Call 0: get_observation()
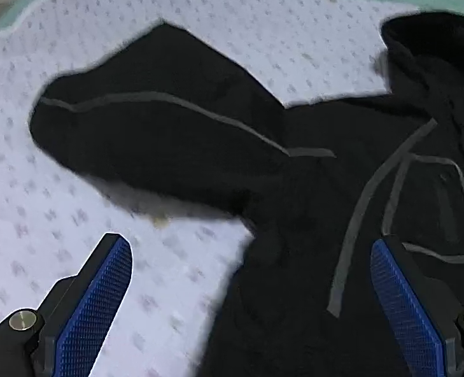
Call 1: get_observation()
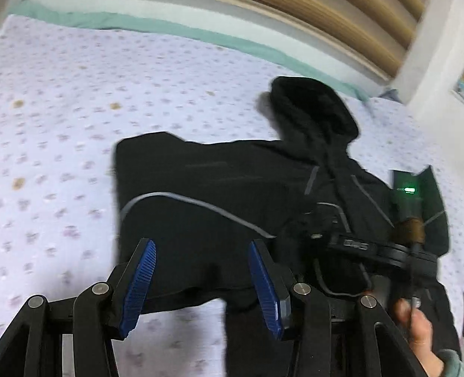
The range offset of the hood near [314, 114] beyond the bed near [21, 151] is 33.7 cm.
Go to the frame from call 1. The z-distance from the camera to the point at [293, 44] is 78.4 cm.
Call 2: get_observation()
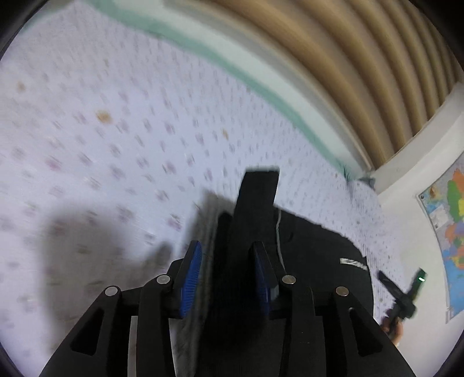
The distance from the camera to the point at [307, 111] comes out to 67.3 cm.
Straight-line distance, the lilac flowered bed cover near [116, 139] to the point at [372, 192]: 110.2 cm.
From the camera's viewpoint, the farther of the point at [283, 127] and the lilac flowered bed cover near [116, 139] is the point at [283, 127].
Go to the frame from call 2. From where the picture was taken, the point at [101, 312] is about 5.1 cm away.
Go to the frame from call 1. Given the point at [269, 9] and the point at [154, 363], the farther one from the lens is the point at [269, 9].
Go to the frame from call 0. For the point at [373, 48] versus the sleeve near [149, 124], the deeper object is the point at [373, 48].
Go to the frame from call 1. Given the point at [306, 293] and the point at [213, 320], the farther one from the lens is the point at [213, 320].
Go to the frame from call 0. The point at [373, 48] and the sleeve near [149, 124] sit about 53.6 cm from each other.
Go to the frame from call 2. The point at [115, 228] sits 13.8 cm from the camera.
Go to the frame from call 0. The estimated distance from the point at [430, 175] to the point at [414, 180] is 2.5 cm.
